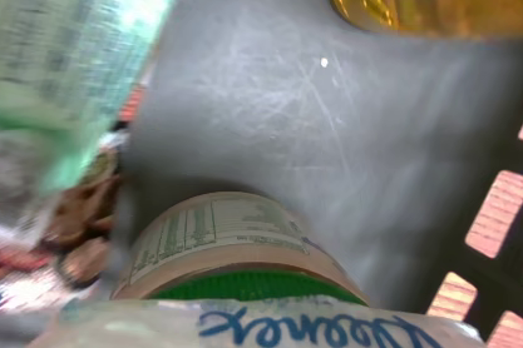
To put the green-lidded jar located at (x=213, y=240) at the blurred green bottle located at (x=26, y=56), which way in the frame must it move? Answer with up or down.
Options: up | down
up
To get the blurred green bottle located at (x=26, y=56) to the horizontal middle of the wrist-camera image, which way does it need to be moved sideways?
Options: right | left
right
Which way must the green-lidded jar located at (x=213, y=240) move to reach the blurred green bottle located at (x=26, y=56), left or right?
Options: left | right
left
